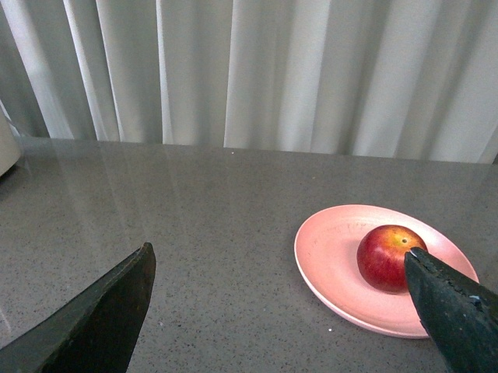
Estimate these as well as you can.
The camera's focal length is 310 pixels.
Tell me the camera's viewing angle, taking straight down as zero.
59°.
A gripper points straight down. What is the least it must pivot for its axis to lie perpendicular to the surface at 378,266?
73°.
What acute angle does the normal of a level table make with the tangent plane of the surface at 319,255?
81°.
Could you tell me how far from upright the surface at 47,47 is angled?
2°.
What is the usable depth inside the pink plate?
2.3 centimetres.
